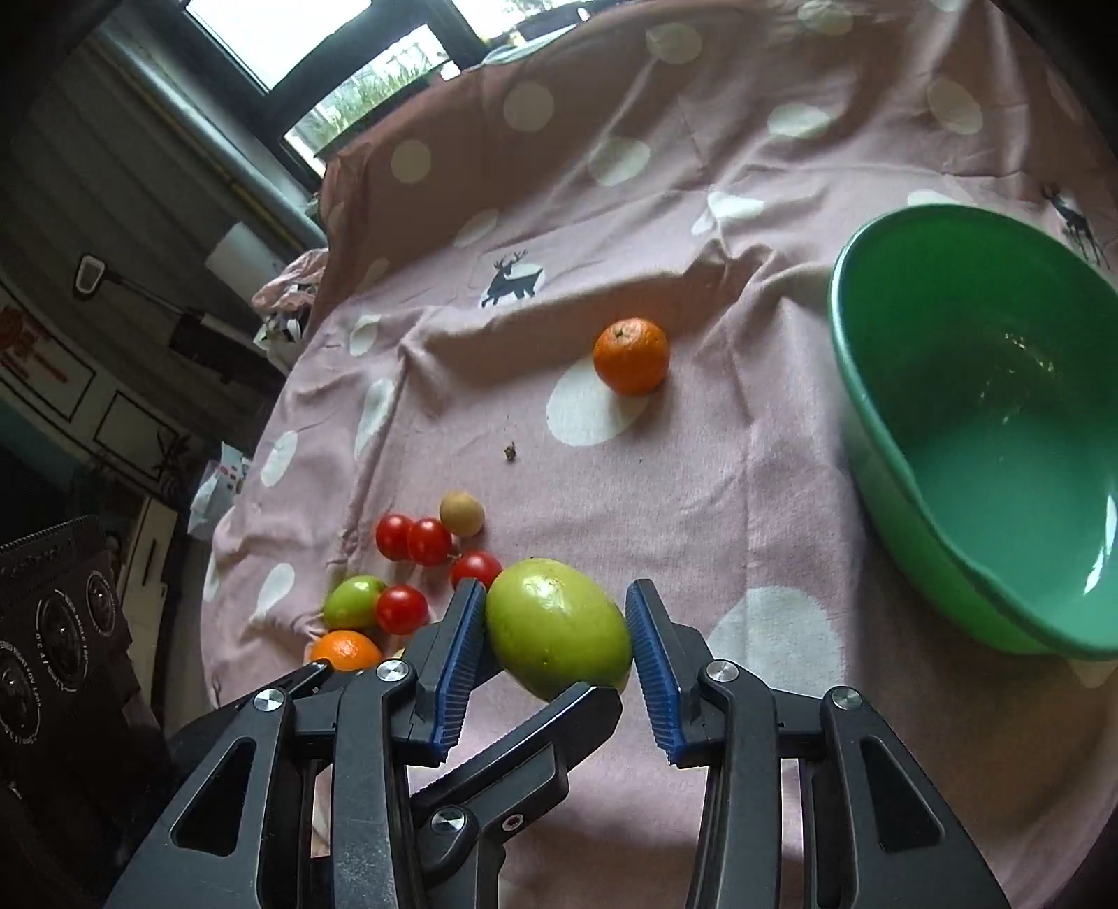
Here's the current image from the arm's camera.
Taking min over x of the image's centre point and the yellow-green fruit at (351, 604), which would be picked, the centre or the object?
the object
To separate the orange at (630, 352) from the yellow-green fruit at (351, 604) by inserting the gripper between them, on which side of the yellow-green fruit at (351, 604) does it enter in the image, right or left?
right
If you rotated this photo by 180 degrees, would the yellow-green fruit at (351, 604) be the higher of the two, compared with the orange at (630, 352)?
yes
